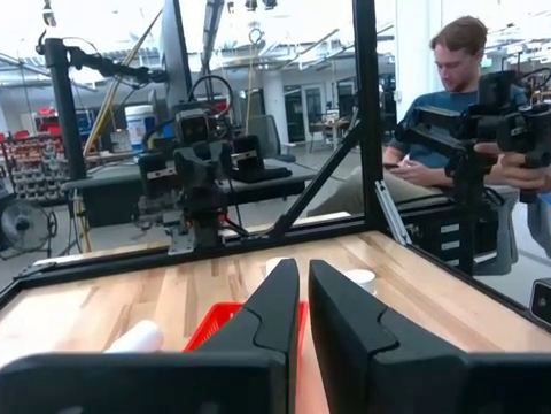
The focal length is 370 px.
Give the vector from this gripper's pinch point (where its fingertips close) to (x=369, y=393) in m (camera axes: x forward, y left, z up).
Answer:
(-0.051, -0.007, -0.009)

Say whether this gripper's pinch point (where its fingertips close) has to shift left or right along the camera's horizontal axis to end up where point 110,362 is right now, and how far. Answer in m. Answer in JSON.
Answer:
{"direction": "left", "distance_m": 0.024}

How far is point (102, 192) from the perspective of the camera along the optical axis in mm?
1060

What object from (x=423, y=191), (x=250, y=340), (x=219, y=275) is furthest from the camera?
(x=423, y=191)

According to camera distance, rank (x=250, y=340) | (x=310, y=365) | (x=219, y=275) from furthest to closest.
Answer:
(x=219, y=275)
(x=310, y=365)
(x=250, y=340)

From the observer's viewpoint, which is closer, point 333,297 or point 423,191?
point 333,297

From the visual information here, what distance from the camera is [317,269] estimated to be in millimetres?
97

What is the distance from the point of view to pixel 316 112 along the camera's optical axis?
4.013 metres

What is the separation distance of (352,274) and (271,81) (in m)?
3.725

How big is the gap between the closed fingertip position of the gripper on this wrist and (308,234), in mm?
697

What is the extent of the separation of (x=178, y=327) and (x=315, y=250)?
0.322m

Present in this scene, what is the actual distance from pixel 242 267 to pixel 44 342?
33.2 cm

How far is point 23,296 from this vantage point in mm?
669

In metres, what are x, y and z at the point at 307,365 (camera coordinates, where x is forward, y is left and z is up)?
(0.413, -0.035, -0.176)

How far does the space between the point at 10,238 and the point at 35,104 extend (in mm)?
1443

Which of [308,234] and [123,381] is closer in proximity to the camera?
[123,381]

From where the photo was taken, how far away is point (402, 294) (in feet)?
1.776

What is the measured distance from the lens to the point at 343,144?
2.647 ft

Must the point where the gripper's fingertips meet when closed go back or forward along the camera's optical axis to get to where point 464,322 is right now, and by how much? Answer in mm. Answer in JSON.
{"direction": "forward", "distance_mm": 353}

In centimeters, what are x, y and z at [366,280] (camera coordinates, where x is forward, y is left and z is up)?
(44.6, -10.9, -8.7)

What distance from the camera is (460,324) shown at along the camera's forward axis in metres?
0.460

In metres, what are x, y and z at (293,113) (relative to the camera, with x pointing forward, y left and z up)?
(3.999, -0.188, 1.002)

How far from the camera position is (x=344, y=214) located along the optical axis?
0.908 metres

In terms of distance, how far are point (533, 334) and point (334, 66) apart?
3856mm

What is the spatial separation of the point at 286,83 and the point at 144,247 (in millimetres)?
3437

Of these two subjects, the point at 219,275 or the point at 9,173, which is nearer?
the point at 219,275

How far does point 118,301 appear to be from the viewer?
2.002ft
